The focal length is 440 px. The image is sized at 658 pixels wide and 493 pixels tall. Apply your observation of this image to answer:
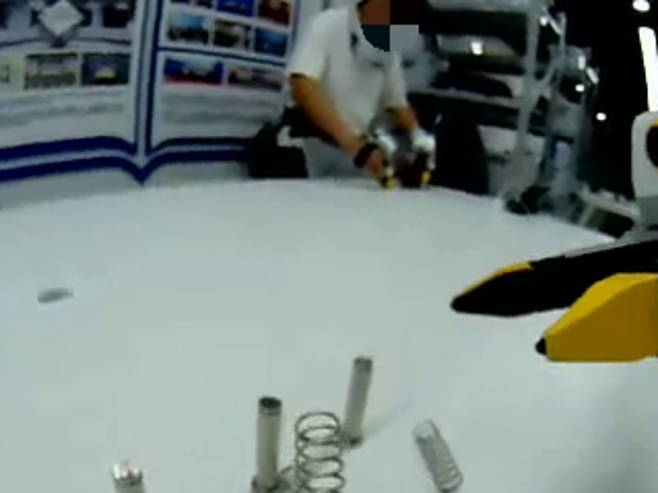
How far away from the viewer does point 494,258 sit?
751mm

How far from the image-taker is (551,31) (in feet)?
7.151

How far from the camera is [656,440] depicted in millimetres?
266

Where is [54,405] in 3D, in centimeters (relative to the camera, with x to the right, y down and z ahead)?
(-18.7, 10.1, 24.0)

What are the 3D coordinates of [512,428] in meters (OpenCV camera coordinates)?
(0.136, 0.127, 0.279)

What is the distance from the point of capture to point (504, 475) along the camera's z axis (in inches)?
9.05

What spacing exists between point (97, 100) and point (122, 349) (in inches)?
79.49

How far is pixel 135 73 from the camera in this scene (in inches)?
78.12

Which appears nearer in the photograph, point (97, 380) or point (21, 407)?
point (21, 407)

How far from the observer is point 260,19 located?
7.957 feet

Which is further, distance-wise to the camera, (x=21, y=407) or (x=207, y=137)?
(x=207, y=137)

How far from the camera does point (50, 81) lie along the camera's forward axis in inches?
65.61

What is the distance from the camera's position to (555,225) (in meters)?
1.343

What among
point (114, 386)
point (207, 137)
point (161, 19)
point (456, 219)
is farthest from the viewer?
point (207, 137)

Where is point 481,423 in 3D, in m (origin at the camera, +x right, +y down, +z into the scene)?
(0.112, 0.124, 0.282)

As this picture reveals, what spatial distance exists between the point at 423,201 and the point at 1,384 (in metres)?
1.236

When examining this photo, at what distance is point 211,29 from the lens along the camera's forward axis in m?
2.219

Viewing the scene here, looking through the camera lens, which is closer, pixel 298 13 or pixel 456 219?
pixel 456 219

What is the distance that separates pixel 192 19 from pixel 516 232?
6.609 feet

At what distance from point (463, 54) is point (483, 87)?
157.3 cm

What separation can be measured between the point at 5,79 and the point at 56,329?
6.192ft

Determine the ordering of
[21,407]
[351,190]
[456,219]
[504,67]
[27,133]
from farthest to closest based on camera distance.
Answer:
1. [504,67]
2. [27,133]
3. [351,190]
4. [456,219]
5. [21,407]

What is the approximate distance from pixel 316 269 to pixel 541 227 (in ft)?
3.116
